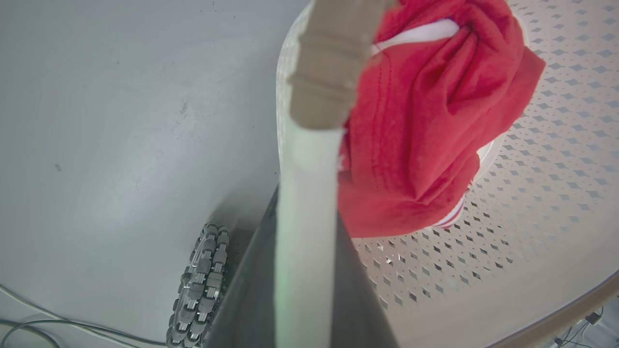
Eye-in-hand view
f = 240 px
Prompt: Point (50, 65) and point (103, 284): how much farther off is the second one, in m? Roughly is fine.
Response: 0.13

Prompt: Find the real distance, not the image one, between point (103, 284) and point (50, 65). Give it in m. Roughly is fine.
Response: 0.42

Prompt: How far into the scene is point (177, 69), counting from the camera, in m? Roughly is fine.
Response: 0.36

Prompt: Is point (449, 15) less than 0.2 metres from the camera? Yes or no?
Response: Yes

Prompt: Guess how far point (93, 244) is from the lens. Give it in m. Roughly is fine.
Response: 0.43

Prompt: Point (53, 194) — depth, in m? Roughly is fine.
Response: 0.39

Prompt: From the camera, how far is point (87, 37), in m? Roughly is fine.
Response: 0.33

